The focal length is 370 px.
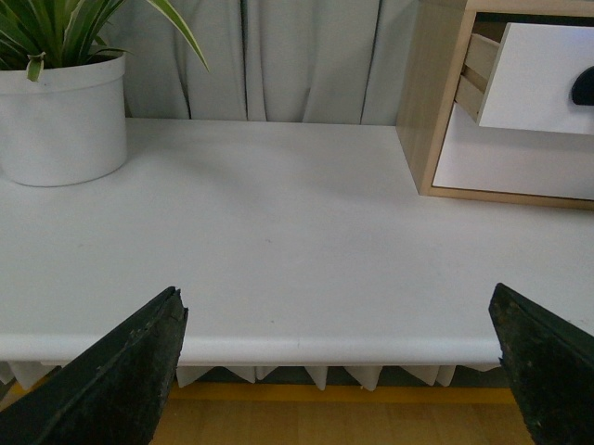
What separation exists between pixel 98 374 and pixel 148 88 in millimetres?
653

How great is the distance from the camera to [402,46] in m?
0.58

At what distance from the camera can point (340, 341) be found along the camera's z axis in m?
0.27

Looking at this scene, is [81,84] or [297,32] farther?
[297,32]

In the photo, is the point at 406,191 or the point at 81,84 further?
the point at 406,191

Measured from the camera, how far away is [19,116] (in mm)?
374

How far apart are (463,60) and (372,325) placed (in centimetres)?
27.2

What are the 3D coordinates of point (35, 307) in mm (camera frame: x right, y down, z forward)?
(-202, 62, 284)

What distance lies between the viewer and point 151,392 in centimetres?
8.2

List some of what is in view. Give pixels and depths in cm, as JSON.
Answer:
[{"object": "plant pot", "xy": [61, 121], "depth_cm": 39.2}]

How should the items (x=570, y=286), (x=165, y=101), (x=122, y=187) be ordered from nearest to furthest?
(x=570, y=286), (x=122, y=187), (x=165, y=101)

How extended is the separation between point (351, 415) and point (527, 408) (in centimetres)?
91.3

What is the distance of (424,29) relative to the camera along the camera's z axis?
1.591 ft

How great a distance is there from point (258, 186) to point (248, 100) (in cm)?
24.0

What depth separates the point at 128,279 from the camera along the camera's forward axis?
1.027 ft

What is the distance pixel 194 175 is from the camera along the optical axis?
1.576 feet

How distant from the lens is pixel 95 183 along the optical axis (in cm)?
45.6

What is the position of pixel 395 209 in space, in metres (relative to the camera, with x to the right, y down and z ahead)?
(0.112, -0.020, 0.418)
